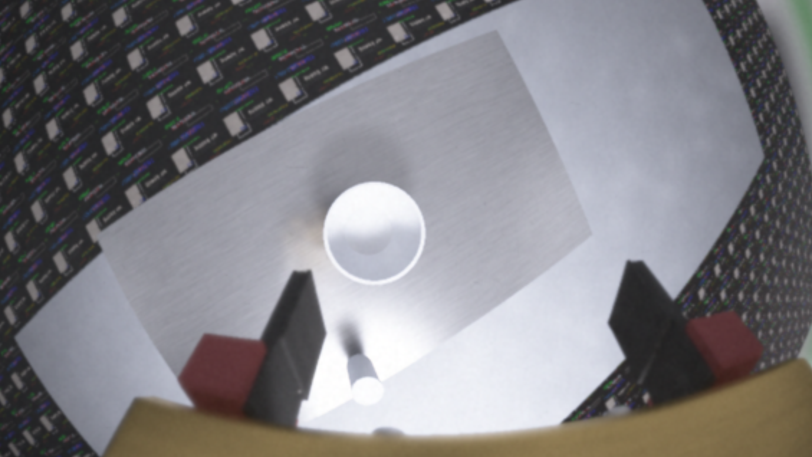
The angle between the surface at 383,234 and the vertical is 89 degrees.
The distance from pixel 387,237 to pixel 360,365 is 14.4 centimetres.
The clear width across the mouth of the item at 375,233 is 9.4 centimetres.
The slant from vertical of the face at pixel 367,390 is 90 degrees.
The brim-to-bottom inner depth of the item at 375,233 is 4.7 centimetres.
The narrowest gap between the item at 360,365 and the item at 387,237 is 9.5 centimetres.
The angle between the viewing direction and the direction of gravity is 14 degrees.
